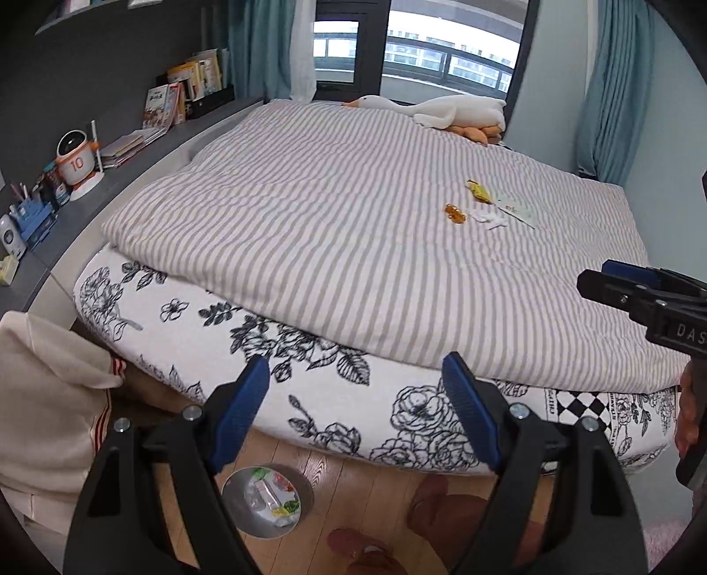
### Tell me how far it is between the spot at pixel (354,60) and the spot at pixel (423,452). (in cm) A rough figure will do. Return JSON.
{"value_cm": 167}

### The spot at pixel (468,78) is how far from the camera (cm)? A rough figure will do. Return JSON.
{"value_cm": 249}

### Please compare the spot at pixel (372,441) and the spot at pixel (226,148) and say which is nearer to the camera. Return JSON.
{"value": "spot at pixel (372,441)"}

